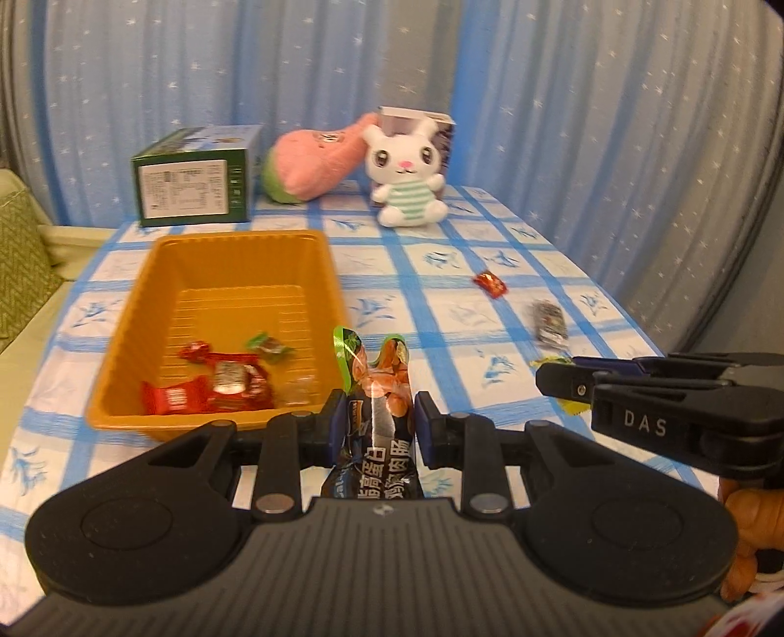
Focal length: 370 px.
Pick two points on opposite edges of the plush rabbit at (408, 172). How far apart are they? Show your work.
True size ≈ 11.6 cm
Opposite edges: (370, 177), (439, 169)
Size in the image = √((439 − 370)² + (177 − 169)²) = 69 px
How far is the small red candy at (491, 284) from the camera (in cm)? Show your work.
True size ≈ 4.4 cm
Opposite edges: (479, 274), (503, 294)
Size in the image = √((503 − 479)² + (294 − 274)²) = 31 px
Depth = focal length × true size / size in the image = 370 × 4.4 / 31 = 52.5 cm
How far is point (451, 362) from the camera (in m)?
0.381
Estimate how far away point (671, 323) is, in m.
1.048
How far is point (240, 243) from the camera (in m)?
0.409
